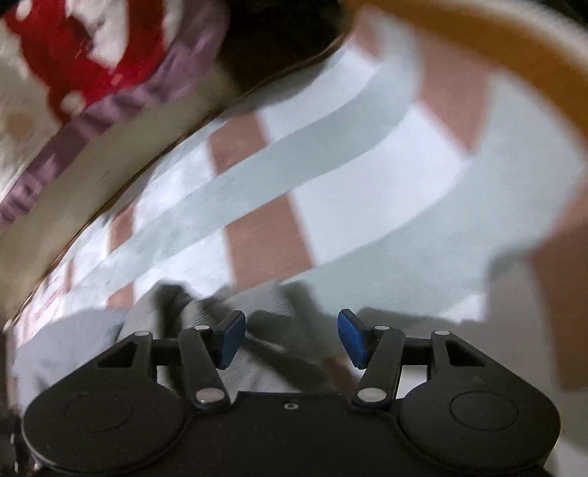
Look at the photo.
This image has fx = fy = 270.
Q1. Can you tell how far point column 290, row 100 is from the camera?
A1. 24.9 cm.

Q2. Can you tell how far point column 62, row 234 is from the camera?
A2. 37.9 cm.

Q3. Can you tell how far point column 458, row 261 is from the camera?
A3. 13.7 cm.

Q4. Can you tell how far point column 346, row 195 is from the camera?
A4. 19.2 cm.

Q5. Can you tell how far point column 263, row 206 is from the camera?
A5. 21.9 cm.

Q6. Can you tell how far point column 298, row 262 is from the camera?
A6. 19.1 cm.

